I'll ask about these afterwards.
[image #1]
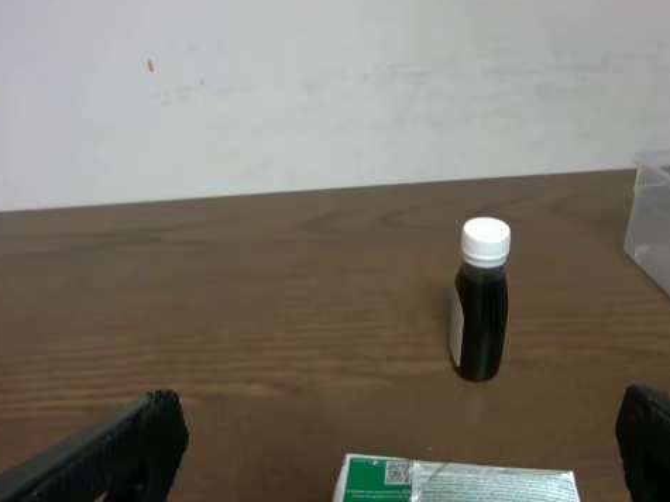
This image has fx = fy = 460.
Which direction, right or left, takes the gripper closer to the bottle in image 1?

right

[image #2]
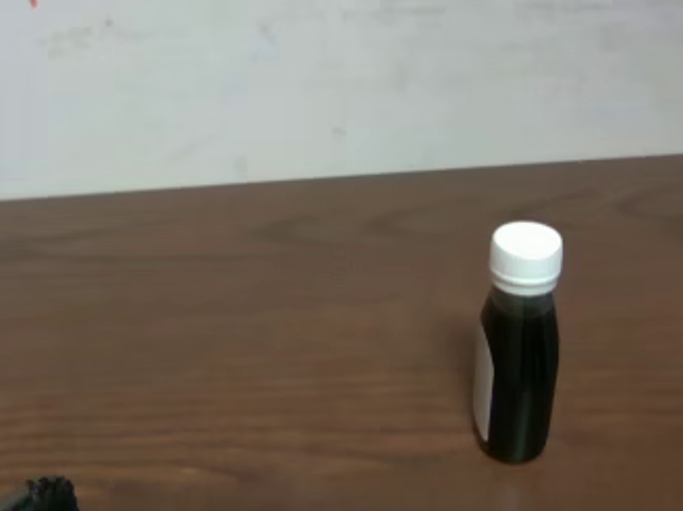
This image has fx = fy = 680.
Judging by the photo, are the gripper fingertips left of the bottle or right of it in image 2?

left

